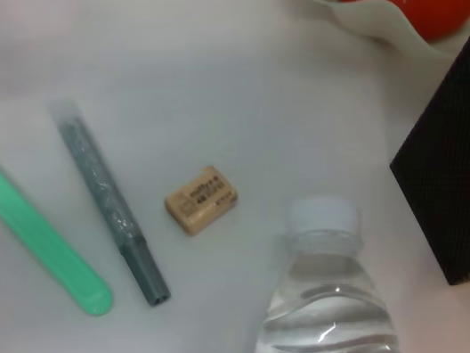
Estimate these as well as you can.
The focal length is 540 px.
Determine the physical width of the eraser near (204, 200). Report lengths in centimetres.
2.2 cm
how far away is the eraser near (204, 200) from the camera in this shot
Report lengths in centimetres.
26.7 cm
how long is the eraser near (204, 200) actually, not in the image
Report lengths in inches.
1.3 in
